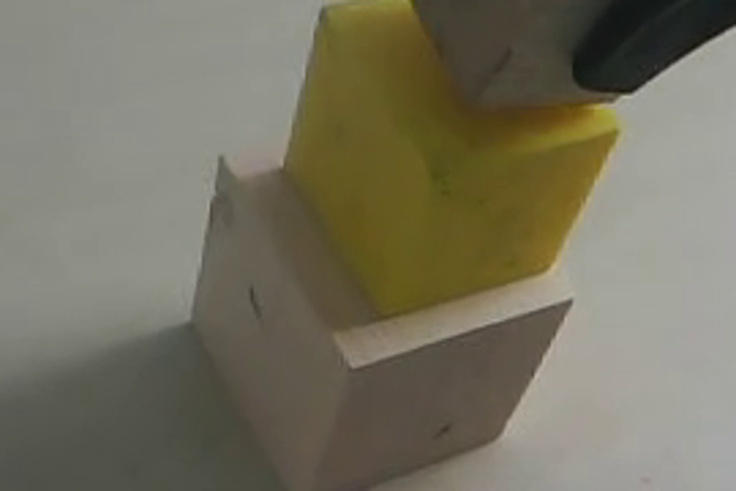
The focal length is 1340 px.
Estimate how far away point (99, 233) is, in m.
0.45
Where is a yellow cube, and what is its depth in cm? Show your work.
Pixel: (445, 200)
Opposite edges: (298, 104), (559, 245)
Apparent size = sqrt((559 - 298)^2 + (245 - 104)^2) = 297 px
Physical size ≈ 8.1 cm
Depth = focal length * physical size / apparent size = 1340 * 8.1 / 297 = 36.5 cm
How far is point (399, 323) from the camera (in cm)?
37.0
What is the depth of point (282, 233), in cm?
37.4
